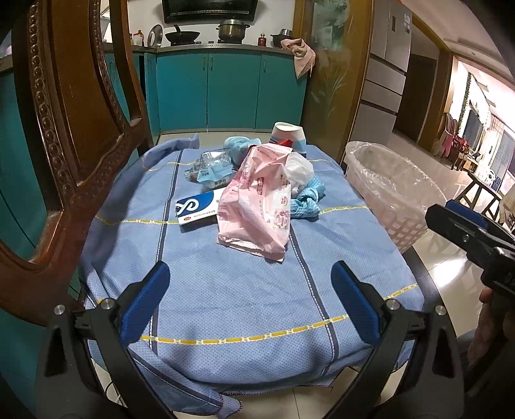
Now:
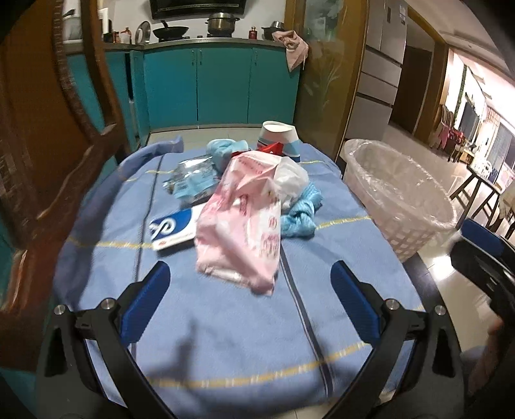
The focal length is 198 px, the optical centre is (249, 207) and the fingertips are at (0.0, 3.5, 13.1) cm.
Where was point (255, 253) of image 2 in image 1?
[270, 225]
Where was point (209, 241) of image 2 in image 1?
[229, 216]
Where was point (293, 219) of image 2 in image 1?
[300, 202]
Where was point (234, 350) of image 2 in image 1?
[249, 310]
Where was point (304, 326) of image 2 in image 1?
[311, 291]
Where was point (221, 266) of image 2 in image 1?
[239, 238]
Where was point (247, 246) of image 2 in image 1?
[263, 219]
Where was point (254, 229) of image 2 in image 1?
[268, 206]
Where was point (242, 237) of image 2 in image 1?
[259, 210]
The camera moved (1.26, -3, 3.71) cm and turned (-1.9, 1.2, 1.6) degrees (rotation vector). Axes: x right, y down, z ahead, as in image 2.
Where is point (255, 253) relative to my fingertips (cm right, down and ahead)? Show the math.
Match in image 1: (270, 225)
Lens distortion: small
Without the rotation = (270, 225) rotated by (1.9, -1.2, -1.6) degrees = (266, 218)
Disparity in y = 218 - 253 = -35 px
Pixels from centre = 218 - 207 = 11 px
Depth = (focal length × move down - pixels from centre × move ahead) / disparity = (198 × (-3) - 11 × 3.71) / (-35) = (-594 - 40.81) / (-35) = -634.81 / (-35) = 18.1 cm
Right of the camera = (x - centre x) × depth / focal length = (255 - 249) × 18.1 / 198 = 0.5 cm
Down from the camera = (y - centre y) × depth / focal length = (253 - 207) × 18.1 / 198 = 4.2 cm
Offset = (right, down, depth) - fingertips = (0.5, 4.2, 18.1) - (0.0, 3.5, 13.1) = (0.5, 0.7, 5.0) cm
Would the fingertips close on that exact spot? no
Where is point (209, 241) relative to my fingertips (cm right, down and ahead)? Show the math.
Match in image 1: (229, 216)
Lens distortion: small
Without the rotation = (229, 216) rotated by (1.9, -1.2, -1.6) degrees = (225, 210)
Disparity in y = 210 - 241 = -31 px
Pixels from centre = 210 - 207 = 3 px
Depth = (focal length × move down - pixels from centre × move ahead) / disparity = (198 × (-3) - 3 × 3.71) / (-31) = (-594 - 11.13) / (-31) = -605.13 / (-31) = 19.5 cm
Right of the camera = (x - centre x) × depth / focal length = (209 - 249) × 19.5 / 198 = -3.9 cm
Down from the camera = (y - centre y) × depth / focal length = (241 - 207) × 19.5 / 198 = 3.3 cm
Offset = (right, down, depth) - fingertips = (-3.9, 3.3, 19.5) - (0.0, 3.5, 13.1) = (-3.9, -0.2, 6.4) cm
Would the fingertips close on that exact spot? no
